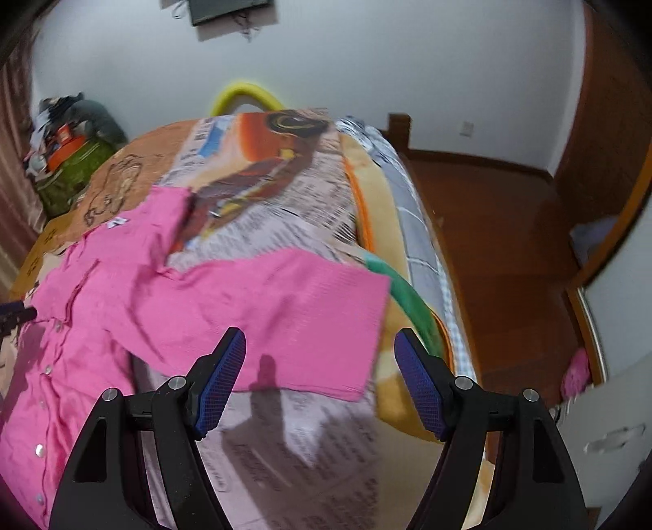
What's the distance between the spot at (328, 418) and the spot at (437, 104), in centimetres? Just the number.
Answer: 150.6
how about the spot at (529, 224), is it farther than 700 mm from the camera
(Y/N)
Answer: Y.
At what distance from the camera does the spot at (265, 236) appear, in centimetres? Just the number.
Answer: 20.8
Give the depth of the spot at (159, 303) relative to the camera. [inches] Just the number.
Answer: 7.1
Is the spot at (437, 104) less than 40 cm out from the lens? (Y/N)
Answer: N.
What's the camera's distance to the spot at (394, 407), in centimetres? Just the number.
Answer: 12.4
